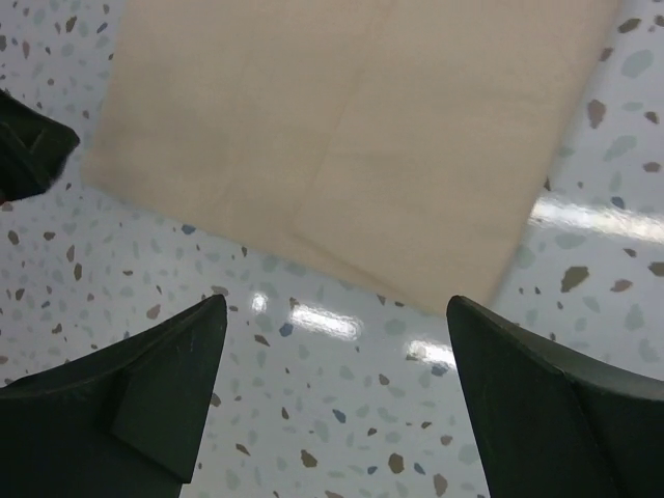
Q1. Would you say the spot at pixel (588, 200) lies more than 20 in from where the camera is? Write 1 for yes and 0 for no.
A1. 0

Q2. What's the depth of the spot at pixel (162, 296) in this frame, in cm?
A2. Looks like 43.6 cm.

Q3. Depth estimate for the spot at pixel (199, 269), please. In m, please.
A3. Its depth is about 0.418 m.

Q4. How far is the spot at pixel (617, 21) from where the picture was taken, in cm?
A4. The depth is 29.0 cm.

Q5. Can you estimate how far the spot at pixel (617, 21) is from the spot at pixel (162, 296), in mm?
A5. roughly 467 mm

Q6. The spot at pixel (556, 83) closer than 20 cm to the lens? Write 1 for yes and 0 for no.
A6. 0

